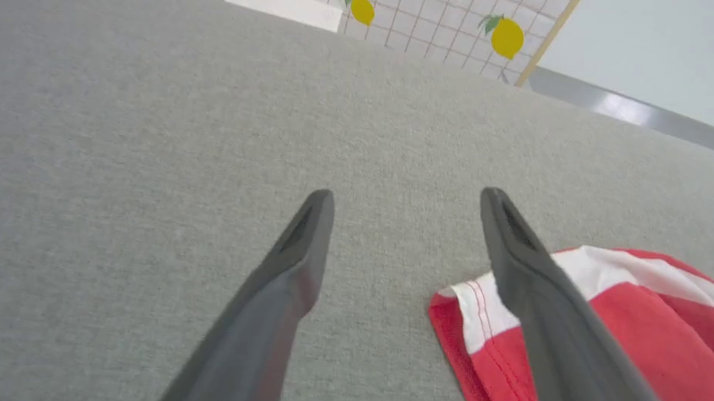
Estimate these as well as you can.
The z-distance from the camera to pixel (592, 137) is 0.350 m.
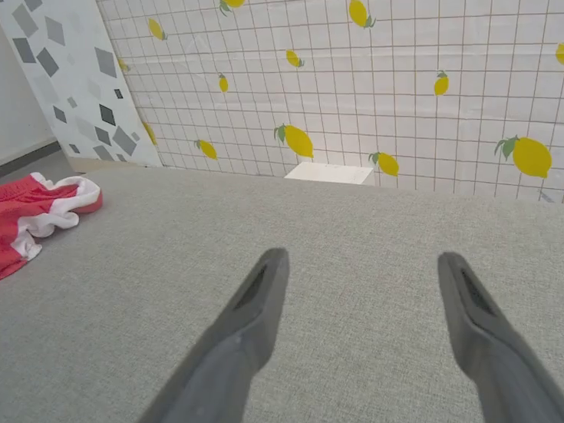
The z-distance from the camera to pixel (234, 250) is 0.363 m.
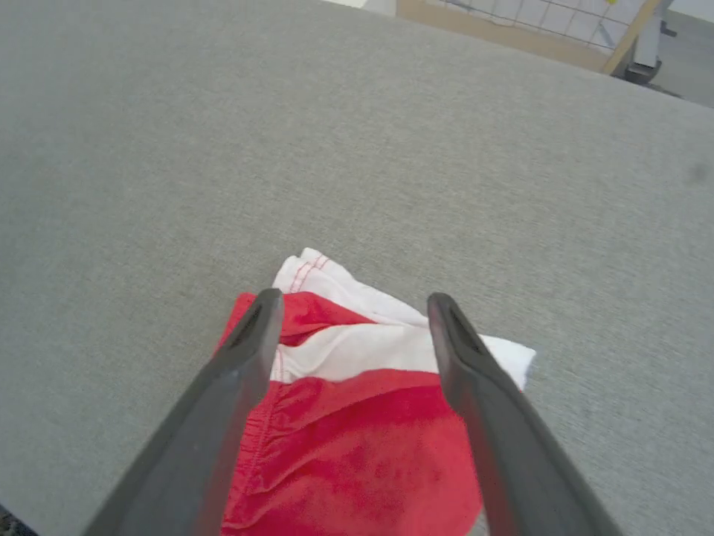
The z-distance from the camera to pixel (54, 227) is 0.263 m.
